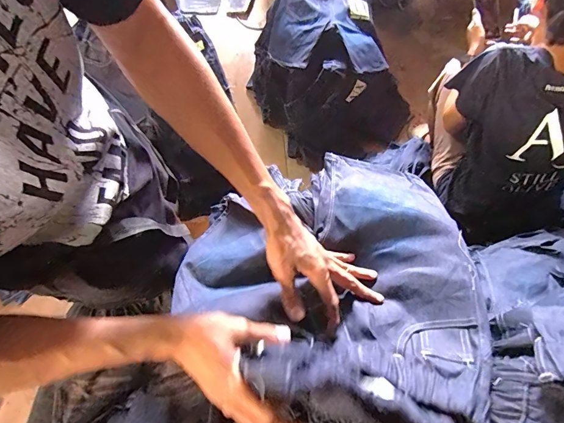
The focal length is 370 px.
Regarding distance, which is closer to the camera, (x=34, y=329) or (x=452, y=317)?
(x=34, y=329)

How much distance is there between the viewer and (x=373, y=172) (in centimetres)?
65.2

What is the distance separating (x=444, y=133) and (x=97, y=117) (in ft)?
3.71

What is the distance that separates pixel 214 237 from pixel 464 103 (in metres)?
0.86

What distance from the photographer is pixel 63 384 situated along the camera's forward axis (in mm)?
668

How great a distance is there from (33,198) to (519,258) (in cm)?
95.1

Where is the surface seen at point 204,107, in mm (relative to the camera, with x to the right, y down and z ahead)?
(-87, -116, 408)

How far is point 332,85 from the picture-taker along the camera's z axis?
145.9 cm

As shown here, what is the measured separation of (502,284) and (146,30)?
0.87 meters

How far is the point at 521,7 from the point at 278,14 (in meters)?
0.93

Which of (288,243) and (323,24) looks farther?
(323,24)

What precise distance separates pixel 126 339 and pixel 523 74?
1065 mm

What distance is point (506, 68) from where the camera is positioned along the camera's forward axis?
36.47 inches

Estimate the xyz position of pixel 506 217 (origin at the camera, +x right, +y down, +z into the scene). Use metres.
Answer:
(0.714, 0.019, 1.147)

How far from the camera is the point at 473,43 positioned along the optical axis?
3.917 ft

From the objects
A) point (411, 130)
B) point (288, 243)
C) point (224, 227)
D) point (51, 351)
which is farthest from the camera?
point (411, 130)

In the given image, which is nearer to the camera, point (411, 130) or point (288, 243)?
point (288, 243)

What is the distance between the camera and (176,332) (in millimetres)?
392

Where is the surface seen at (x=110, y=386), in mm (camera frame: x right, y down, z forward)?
(-323, 331, 705)

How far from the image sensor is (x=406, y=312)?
1.683 ft

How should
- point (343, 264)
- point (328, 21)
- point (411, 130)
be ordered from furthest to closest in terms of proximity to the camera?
point (411, 130) > point (328, 21) > point (343, 264)

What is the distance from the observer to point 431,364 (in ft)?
1.47

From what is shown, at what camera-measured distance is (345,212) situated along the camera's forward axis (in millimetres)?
581
